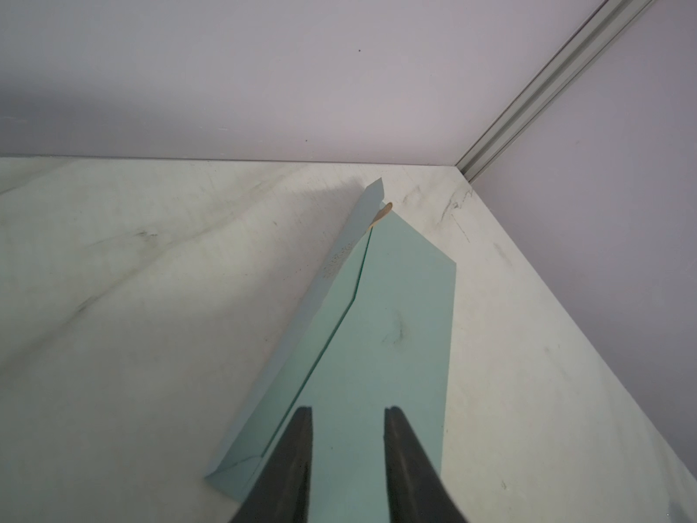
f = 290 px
Please estimate how far the spot at pixel 331,42 lies from the spot at pixel 603,498.
[A] 0.248 m
[B] 0.370 m
[B]
Please estimate how far the spot at pixel 52,122 lies from the spot at pixel 135,26.
[A] 0.047 m
[B] 0.068 m
[C] 0.033 m
[B]
Please estimate how far the spot at pixel 153,183 lies from the spot at pixel 654,449.
[A] 0.494 m
[B] 0.318 m
[C] 0.205 m
[A]
Verify: the spot at pixel 135,26 has smaller depth from the camera than the spot at pixel 654,449.
[A] No
[B] Yes
[B]
